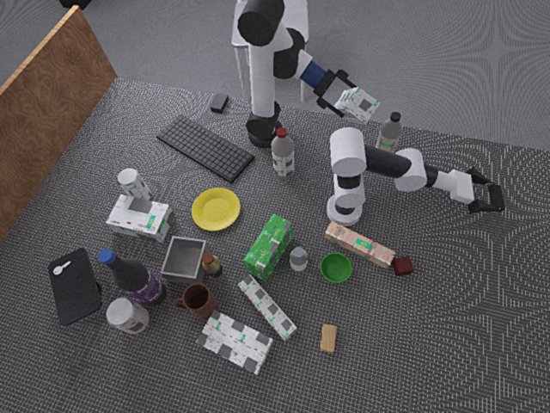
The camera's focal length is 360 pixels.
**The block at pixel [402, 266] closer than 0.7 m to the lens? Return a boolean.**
false

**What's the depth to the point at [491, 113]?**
Relative to the camera, the point at [491, 113] sits at a depth of 2.260 m.

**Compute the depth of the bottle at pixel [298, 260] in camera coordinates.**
The z-distance from the camera to the bottle at pixel [298, 260] is 0.981 m.

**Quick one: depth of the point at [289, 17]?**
The point at [289, 17] has a depth from the camera of 2.111 m.

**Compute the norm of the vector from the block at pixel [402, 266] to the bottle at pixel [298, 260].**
The vector from the block at pixel [402, 266] to the bottle at pixel [298, 260] has a length of 0.292 m.

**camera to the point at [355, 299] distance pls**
Looking through the camera, the point at [355, 299] is about 1.001 m away.

